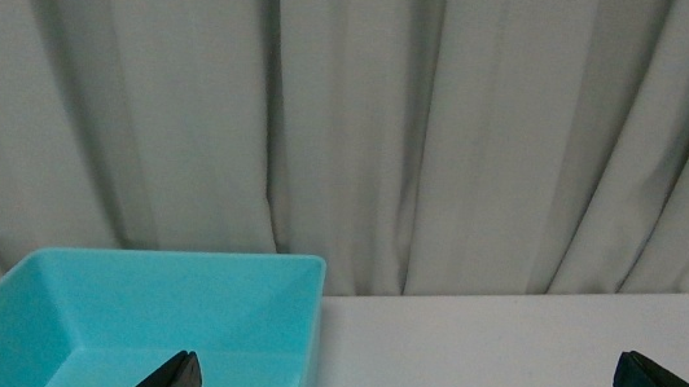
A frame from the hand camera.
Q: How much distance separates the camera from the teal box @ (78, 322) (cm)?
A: About 46.1 centimeters.
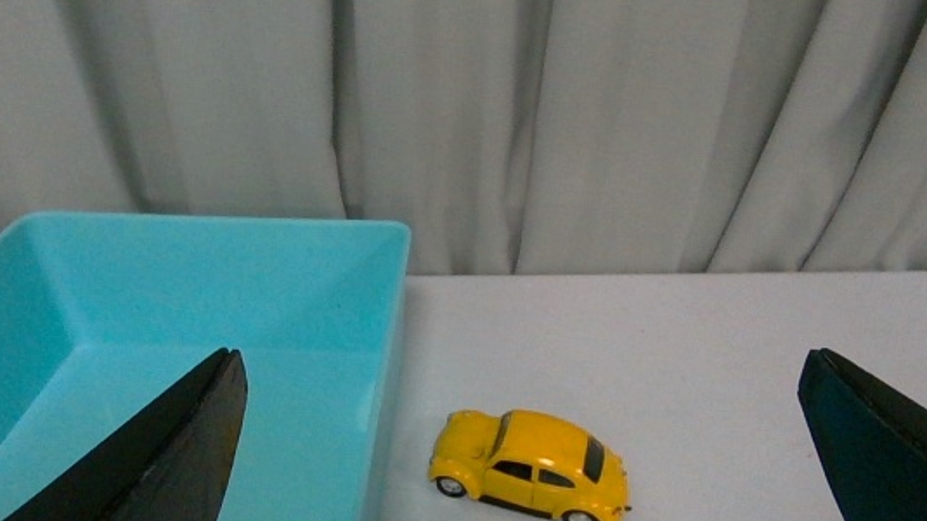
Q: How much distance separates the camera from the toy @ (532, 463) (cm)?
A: About 34.7 centimeters.
